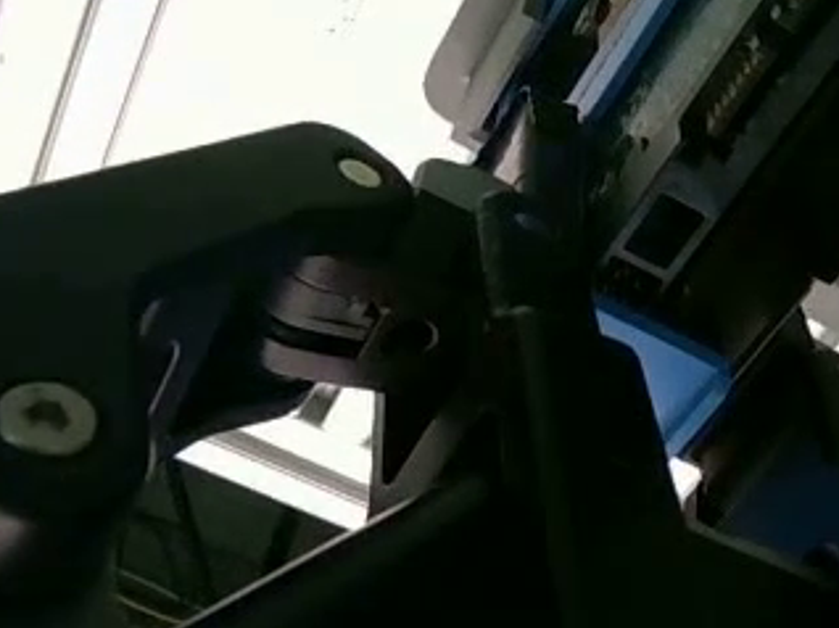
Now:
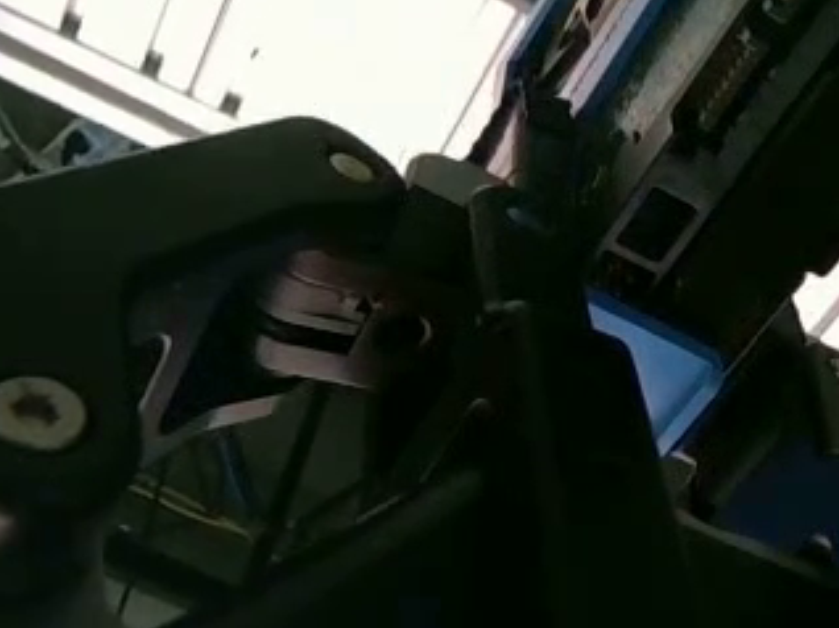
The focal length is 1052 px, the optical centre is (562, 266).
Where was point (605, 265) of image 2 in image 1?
moved
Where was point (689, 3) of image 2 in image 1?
moved
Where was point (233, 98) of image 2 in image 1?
hidden
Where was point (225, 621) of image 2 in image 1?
on the gripper
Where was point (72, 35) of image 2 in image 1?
out of view
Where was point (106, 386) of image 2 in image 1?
on the gripper
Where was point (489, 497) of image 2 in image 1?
on the gripper
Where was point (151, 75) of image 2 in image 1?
out of view
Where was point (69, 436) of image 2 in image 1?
on the gripper
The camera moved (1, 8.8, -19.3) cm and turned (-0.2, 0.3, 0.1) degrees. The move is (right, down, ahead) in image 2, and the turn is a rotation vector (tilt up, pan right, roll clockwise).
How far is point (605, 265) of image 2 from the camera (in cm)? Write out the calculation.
Match in image 1: it moved, so can't triangulate
Depth: about 12.5 cm
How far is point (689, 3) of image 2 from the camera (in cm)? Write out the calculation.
Match in image 1: it moved, so can't triangulate
Depth: about 12.9 cm
